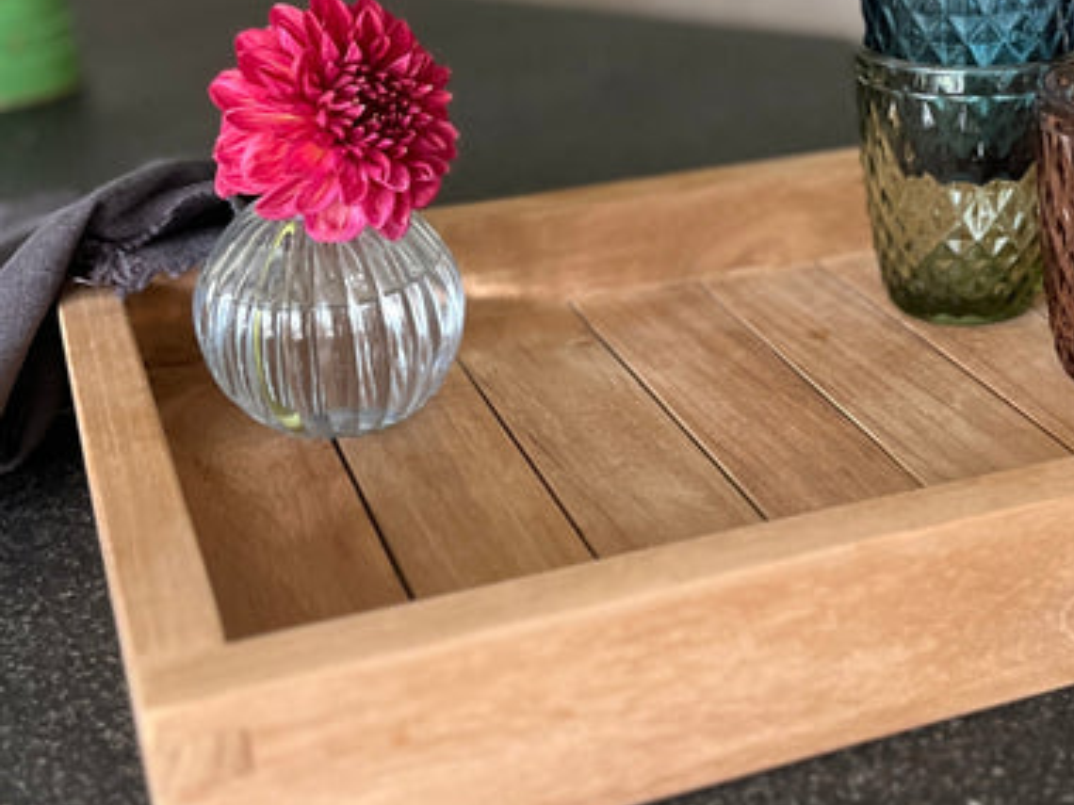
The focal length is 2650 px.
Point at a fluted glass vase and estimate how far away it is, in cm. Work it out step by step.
Position in the image: (329, 323)
Endpoints: (193, 317), (459, 331)
Span in pixels = √((459 − 193)² + (331 − 317)²) = 266 px
Physical span ≈ 8.5 cm
Distance = focal length × physical span ÷ span in pixels = 2650 × 8.5 ÷ 266 = 84.7 cm
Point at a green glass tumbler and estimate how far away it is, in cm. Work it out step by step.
Position in the image: (951, 185)
Endpoints: (931, 66), (973, 323)
Span in pixels = √((973 − 931)² + (323 − 66)²) = 260 px
Physical span ≈ 9.1 cm
Distance = focal length × physical span ÷ span in pixels = 2650 × 9.1 ÷ 260 = 92.8 cm
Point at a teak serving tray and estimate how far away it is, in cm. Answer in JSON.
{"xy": [741, 526], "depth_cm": 77.6}
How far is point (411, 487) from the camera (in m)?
0.823
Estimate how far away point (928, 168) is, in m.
0.921
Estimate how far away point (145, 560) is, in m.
0.720
